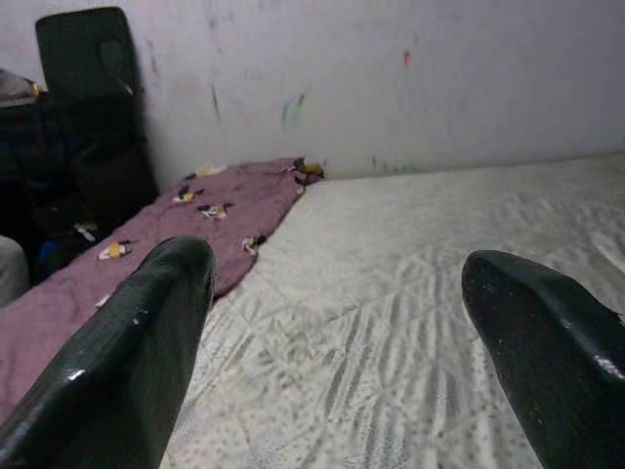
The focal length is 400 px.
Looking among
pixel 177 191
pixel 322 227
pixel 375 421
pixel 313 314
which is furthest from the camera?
pixel 177 191

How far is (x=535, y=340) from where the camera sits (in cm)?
7.1

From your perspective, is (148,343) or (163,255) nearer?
(148,343)

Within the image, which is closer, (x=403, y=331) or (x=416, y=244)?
(x=403, y=331)

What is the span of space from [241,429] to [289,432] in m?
0.072

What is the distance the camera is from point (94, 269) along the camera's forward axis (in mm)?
1134

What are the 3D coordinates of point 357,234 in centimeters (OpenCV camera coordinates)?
(11.5, 0.0, 105.2)

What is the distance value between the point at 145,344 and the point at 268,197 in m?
1.330

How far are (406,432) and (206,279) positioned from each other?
0.501 m

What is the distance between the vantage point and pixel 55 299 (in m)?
1.008

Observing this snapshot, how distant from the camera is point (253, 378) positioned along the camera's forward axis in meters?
0.649

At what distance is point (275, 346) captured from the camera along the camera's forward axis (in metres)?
0.712

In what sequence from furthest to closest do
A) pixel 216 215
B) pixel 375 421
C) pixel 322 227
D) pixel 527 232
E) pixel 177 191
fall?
pixel 177 191 > pixel 216 215 > pixel 322 227 > pixel 527 232 > pixel 375 421

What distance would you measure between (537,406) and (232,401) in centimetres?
61.1

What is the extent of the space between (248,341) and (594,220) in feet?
2.691

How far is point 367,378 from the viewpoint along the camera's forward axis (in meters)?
0.603

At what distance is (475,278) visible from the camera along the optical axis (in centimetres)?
9.6

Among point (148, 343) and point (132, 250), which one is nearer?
point (148, 343)

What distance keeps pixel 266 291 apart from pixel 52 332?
0.472 m

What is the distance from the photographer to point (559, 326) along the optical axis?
0.214 ft

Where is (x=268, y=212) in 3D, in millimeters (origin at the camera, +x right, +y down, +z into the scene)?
(-148, -71, 1264)

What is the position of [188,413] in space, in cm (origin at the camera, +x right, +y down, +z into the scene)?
(-19.2, 27.4, 60.8)

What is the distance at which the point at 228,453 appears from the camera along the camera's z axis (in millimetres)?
531
